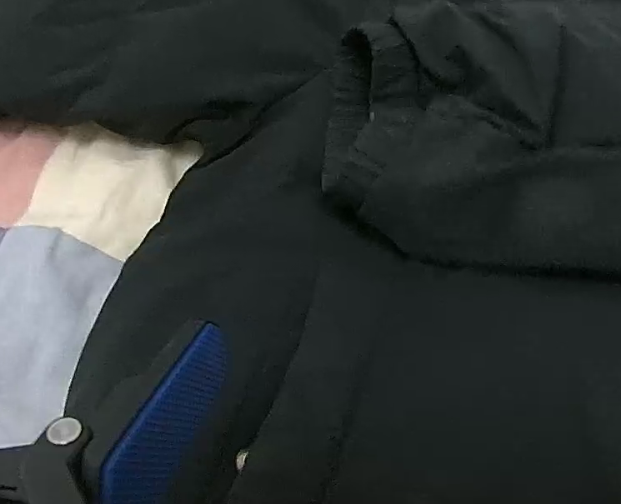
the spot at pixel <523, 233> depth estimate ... 20.2 centimeters
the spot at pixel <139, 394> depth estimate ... 9.3 centimeters
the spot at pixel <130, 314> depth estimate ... 20.1 centimeters
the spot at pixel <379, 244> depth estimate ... 21.6 centimeters
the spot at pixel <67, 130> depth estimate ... 30.1 centimeters
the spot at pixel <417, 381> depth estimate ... 17.5 centimeters
